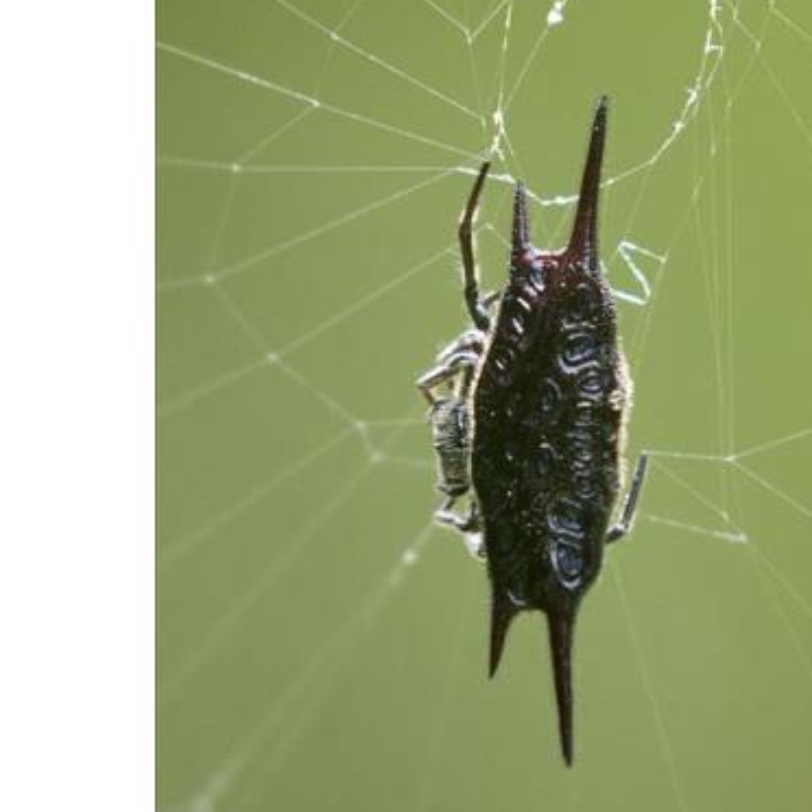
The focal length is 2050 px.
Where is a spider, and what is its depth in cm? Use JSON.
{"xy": [535, 426], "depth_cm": 4.6}
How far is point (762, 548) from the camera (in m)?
0.051
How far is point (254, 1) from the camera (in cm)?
5.0
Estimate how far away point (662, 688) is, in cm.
5.1
